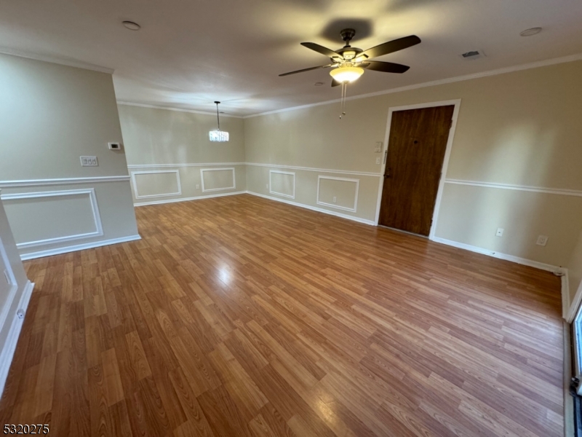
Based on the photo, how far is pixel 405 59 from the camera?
245 centimetres

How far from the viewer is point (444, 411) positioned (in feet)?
3.99

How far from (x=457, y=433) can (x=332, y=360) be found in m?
0.68

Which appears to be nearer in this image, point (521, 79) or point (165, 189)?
point (521, 79)

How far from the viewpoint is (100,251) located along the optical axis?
3.04m

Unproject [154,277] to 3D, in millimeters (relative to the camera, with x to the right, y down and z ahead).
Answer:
(-1479, 635, 2441)

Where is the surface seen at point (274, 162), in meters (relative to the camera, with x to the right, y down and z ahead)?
(-0.44, -1.51, 6.11)

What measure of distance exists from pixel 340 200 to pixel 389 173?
1135 mm

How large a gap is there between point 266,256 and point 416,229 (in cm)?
258

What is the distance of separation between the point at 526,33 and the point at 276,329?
10.3ft

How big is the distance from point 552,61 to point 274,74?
9.99ft

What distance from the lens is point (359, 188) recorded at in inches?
173

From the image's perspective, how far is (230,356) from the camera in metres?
1.52

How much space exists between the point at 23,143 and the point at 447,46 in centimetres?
458

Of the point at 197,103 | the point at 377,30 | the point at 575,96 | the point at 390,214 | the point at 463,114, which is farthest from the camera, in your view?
the point at 197,103

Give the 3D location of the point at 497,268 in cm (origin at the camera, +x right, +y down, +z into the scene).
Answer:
(251, 61, 274)

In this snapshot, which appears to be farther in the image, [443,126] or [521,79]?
[443,126]

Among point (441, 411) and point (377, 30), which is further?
point (377, 30)

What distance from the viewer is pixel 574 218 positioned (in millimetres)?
2482

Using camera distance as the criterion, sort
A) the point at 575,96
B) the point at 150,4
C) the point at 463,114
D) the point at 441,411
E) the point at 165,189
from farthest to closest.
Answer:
the point at 165,189, the point at 463,114, the point at 575,96, the point at 150,4, the point at 441,411

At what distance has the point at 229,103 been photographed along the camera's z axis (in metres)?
4.93

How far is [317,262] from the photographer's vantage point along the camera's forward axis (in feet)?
9.33

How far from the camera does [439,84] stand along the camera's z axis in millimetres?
3160
